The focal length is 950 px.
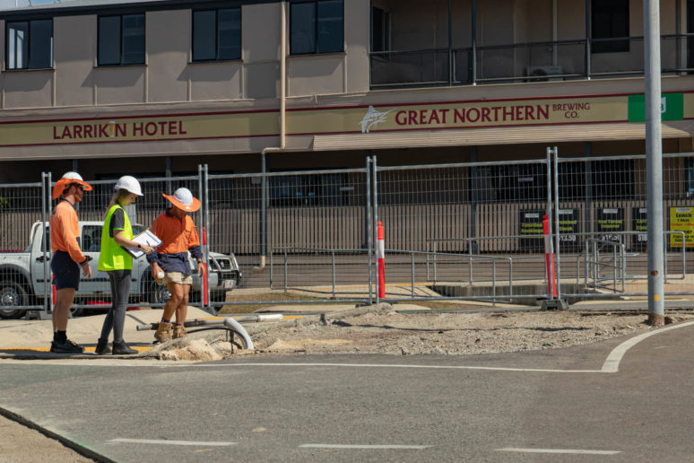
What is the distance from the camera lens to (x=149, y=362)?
385 inches

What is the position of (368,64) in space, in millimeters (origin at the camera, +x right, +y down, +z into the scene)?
(559, -4258, 24424)

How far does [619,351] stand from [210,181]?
14.9 m

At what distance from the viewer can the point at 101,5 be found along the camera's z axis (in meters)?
25.9

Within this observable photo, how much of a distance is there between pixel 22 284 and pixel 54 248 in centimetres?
650

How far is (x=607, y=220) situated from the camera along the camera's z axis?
16.8 m

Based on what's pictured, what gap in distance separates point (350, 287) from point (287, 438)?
10.3m

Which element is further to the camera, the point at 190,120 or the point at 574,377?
the point at 190,120

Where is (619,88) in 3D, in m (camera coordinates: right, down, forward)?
(6.50, -3.41, 22.93)

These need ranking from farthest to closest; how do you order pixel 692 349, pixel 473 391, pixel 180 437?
pixel 692 349 → pixel 473 391 → pixel 180 437

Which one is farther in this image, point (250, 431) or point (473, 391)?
point (473, 391)

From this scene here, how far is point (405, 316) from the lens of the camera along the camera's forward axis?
1302 centimetres

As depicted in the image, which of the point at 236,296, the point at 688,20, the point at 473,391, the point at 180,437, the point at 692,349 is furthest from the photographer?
the point at 688,20

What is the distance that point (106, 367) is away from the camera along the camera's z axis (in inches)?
367

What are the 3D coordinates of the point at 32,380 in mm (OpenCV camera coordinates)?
(-2804, 1324, 8450)

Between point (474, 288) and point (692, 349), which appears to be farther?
point (474, 288)

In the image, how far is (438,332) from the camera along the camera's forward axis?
36.5 feet

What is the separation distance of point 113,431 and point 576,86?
749 inches

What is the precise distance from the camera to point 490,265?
19001mm

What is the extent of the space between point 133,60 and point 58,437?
69.7ft

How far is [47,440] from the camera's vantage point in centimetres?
598

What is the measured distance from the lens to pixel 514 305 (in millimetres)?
16734

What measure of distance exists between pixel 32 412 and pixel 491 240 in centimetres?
1281
